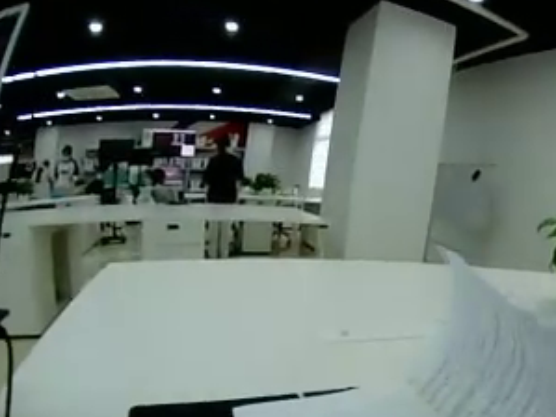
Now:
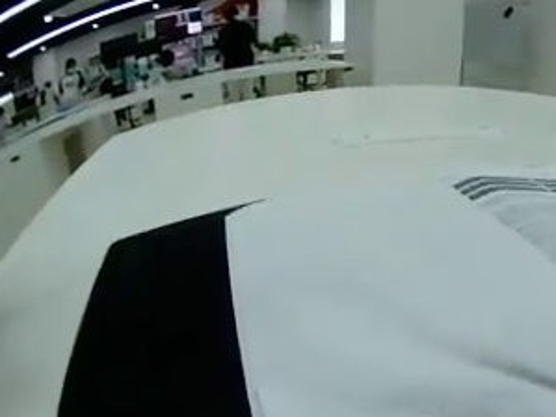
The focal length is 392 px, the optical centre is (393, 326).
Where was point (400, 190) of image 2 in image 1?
[377, 402]
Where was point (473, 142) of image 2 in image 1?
[435, 342]
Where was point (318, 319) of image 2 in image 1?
out of view
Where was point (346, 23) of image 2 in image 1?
[327, 172]
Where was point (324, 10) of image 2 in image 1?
[306, 153]
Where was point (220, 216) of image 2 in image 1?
[228, 407]
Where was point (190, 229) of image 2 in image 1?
[203, 414]
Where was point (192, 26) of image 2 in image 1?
[185, 149]
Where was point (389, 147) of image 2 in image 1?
[365, 348]
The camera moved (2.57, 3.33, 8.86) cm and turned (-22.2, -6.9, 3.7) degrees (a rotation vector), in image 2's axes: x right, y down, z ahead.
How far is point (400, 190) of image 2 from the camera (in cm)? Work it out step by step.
In image 1: (377, 402)
Lens distortion: too large to triangulate
Depth: about 31.0 cm
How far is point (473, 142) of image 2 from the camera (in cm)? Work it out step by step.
In image 1: (435, 342)
Lens distortion: too large to triangulate
Depth: about 47.0 cm
